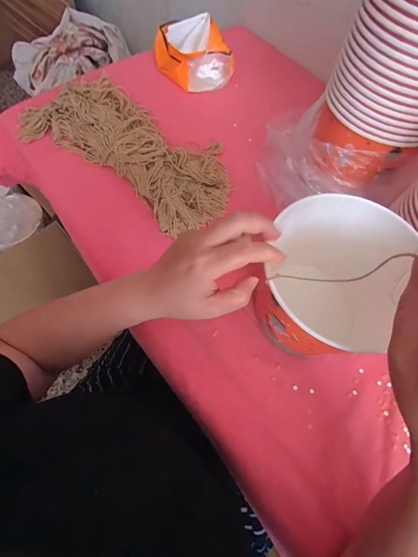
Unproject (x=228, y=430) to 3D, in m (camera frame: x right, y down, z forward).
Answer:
(0.022, 0.175, 0.320)

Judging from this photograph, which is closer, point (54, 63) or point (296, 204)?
point (296, 204)

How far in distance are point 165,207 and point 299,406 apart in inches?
12.44

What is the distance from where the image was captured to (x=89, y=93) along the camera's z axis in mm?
489

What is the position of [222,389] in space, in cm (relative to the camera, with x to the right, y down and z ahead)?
(1.6, 13.6, 34.1)

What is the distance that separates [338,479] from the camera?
29.8 centimetres

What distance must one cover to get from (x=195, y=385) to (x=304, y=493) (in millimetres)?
158

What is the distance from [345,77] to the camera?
1.118 ft

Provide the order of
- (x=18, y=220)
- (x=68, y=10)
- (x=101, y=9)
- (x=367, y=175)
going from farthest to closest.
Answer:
1. (x=101, y=9)
2. (x=68, y=10)
3. (x=18, y=220)
4. (x=367, y=175)

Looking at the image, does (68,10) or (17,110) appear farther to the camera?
(68,10)

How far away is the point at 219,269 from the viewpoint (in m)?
0.224

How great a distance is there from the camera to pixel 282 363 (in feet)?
1.157

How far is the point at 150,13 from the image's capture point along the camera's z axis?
3.502 feet

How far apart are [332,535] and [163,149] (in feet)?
1.690

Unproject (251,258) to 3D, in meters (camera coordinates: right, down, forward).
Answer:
(0.035, -0.016, 0.225)

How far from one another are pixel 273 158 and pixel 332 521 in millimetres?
473

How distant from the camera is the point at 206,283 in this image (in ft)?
0.758

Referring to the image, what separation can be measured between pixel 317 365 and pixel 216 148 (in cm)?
38.3

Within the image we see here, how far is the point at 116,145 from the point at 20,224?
496 millimetres

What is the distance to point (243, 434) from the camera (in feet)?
1.041

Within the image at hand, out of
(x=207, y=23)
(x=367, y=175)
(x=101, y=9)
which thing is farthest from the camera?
(x=101, y=9)

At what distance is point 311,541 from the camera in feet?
0.915

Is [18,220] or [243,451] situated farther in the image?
[18,220]
